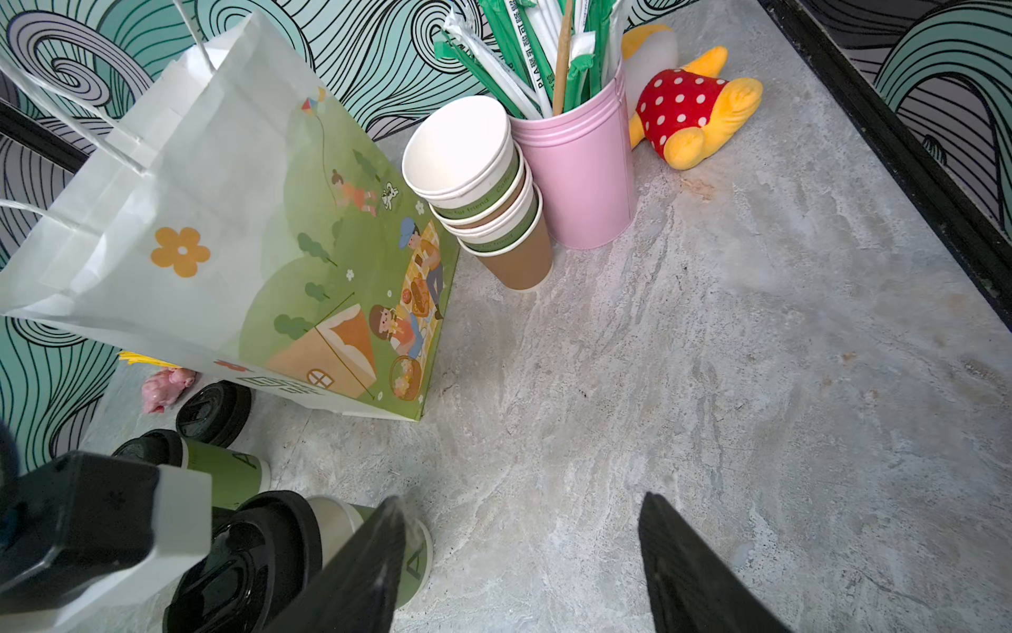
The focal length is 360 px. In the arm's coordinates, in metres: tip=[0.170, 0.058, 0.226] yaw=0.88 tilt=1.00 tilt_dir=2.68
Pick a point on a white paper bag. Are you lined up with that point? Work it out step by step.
White paper bag: at (219, 219)
Going straight down, the gripper lands at: (612, 515)
Error right in the image ~ -0.180 m
Error up in the image ~ 0.144 m
Image right, in the arm's axes = (cos(yaw), sin(yaw)) = (cos(0.88), sin(0.88)) = (0.637, 0.771)
Image up, in the arm's axes = (-sin(yaw), cos(yaw)) = (-0.771, 0.637)
Move = error right * image right + error up * image up = -0.180 * (0.637, 0.771) + 0.144 * (-0.771, 0.637) = (-0.226, -0.047) m
Target = tip + move = (0.170, 0.058) + (-0.226, -0.047) = (-0.056, 0.011) m
Length of the move = sqrt((-0.226)**2 + (-0.047)**2) = 0.231 m
Lined up (within 0.02 m)? 0.231 >= 0.02, so no
